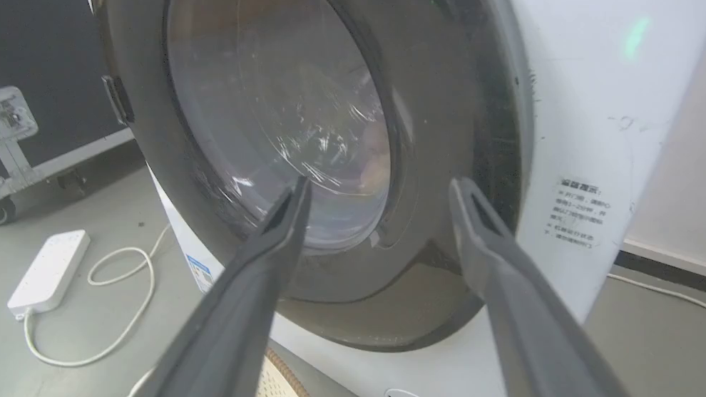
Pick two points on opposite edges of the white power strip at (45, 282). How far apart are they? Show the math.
Real size ≈ 24.4 cm
Edge pixels: (24, 317), (77, 230)
Size in pixels = √((77 - 24)² + (317 - 230)²) = 102 px
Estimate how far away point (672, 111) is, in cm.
16.8
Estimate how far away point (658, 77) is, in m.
0.165
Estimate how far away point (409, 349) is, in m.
0.297
